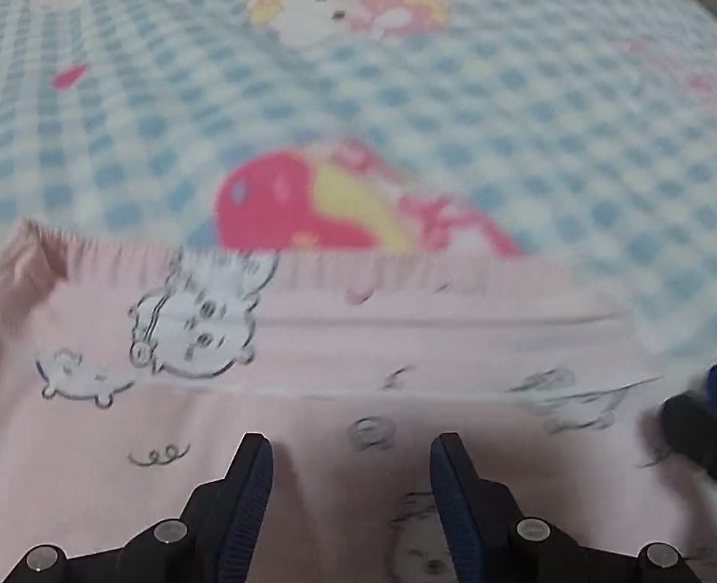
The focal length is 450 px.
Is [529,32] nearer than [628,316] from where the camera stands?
No

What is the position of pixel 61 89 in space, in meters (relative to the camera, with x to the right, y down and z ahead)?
(-0.193, -0.138, 0.226)

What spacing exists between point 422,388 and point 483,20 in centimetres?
29.0

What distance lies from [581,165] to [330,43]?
0.18m

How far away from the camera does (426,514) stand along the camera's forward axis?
113 mm

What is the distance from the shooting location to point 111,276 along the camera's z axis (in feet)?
0.49

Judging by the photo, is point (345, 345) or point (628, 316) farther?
point (628, 316)

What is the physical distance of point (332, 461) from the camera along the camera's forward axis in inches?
4.74

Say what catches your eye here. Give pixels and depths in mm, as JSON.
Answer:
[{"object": "pink garment", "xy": [284, 430], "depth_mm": 125}]

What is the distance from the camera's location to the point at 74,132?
0.20 m

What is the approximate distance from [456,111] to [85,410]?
23.6 cm

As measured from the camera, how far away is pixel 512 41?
0.896 feet

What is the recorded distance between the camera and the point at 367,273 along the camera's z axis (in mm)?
151

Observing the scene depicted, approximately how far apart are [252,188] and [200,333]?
0.203 ft

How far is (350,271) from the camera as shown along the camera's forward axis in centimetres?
15.1

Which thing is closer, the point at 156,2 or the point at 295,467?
the point at 295,467

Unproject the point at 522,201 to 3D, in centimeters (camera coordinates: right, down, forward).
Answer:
(8.1, -4.6, 20.9)

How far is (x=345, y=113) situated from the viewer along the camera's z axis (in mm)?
228
